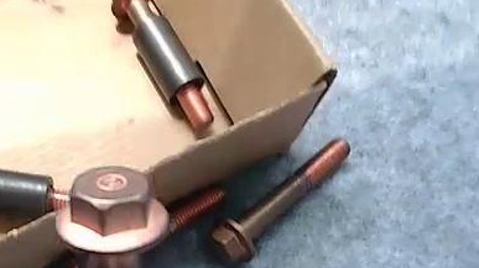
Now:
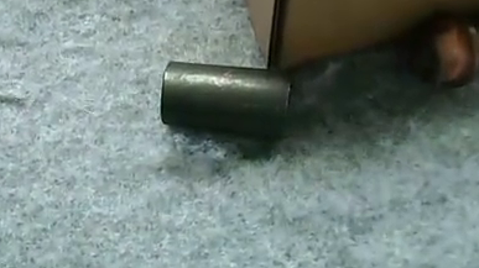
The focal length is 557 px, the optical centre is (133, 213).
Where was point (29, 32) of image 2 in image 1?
out of view
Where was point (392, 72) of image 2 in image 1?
out of view
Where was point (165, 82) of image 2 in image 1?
out of view
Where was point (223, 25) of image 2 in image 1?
out of view
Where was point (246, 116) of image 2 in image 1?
out of view
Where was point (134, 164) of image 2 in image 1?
out of view
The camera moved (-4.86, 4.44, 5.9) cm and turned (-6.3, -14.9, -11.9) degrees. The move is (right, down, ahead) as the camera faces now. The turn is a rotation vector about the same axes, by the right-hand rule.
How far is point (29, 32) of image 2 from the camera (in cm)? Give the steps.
Same point in image 1: out of view, so can't triangulate
Depth ≈ 18.3 cm
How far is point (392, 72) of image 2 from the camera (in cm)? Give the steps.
Same point in image 1: out of view, so can't triangulate
Depth ≈ 15.7 cm
